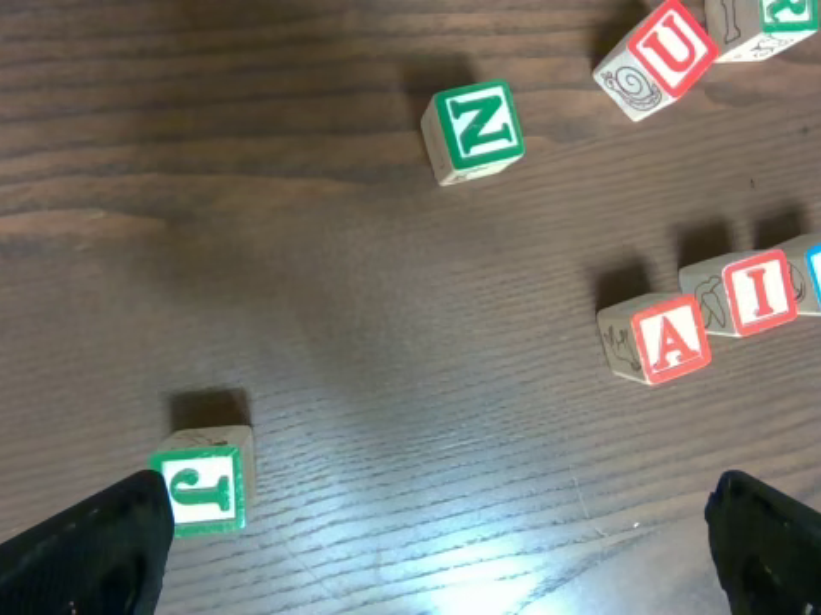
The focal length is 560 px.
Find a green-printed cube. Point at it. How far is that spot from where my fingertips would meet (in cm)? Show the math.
Where the fingertips would meet: pixel (430, 505), depth ≈ 9.5 cm
Green-printed cube: pixel (204, 462), depth ≈ 18.8 cm
Forward = object depth - fingertip depth = 18.8 - 9.5 = 9.3 cm
Right of the fingertips ≈ -7.8 cm
Down from the fingertips ≈ 1.8 cm
Straight-line distance = sqrt(forward^2 + right^2 + down^2) = sqrt(9.3^2 + (-7.8)^2 + 1.8^2) = 12.3 cm
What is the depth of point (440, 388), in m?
0.234
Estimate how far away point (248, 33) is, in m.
0.215
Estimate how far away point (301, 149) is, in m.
0.220
